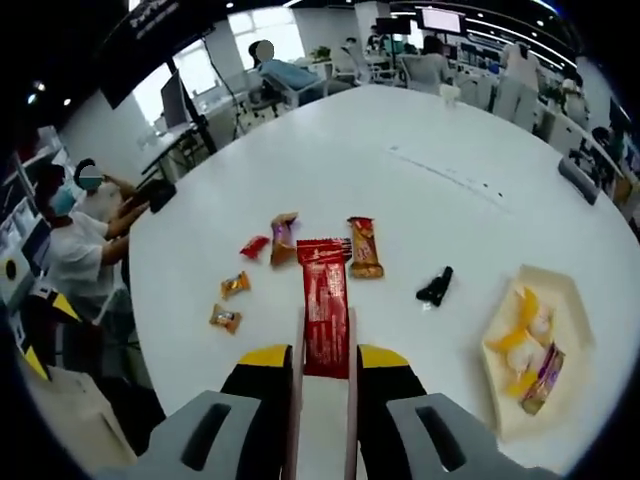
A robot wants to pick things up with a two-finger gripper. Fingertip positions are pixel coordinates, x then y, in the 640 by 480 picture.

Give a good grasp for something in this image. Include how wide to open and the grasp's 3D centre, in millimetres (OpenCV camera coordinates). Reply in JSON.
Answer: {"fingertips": [[234, 272], [236, 300]], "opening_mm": 43, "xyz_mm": [-115, 50, 256]}

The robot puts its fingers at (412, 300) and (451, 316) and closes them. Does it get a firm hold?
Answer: No

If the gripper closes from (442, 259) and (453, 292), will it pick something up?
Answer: No

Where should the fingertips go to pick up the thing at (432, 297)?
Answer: [[434, 264], [461, 286]]

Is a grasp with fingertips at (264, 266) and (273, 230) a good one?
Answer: No

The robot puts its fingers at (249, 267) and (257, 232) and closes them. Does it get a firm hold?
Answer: Yes

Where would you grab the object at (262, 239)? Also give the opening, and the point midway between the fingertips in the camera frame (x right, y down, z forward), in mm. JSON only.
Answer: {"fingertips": [[244, 265], [265, 232]], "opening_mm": 58, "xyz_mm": [-96, 2, 286]}

